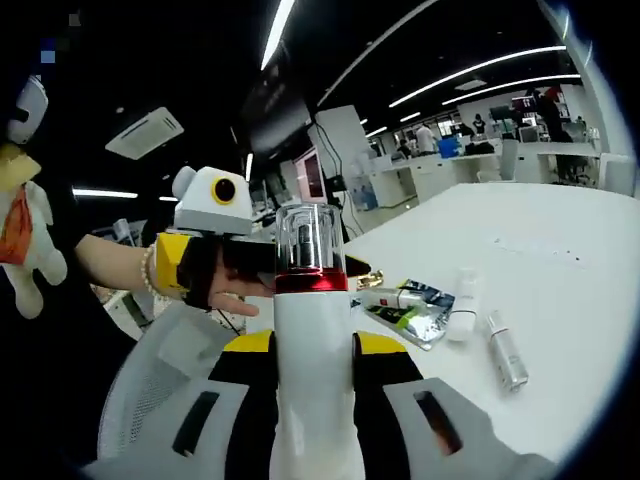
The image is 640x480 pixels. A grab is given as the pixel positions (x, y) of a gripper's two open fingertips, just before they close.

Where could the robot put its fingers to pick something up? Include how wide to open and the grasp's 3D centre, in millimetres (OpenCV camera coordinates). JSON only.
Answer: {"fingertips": [[445, 317], [483, 318]], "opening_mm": 64, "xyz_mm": [219, 116, 244]}

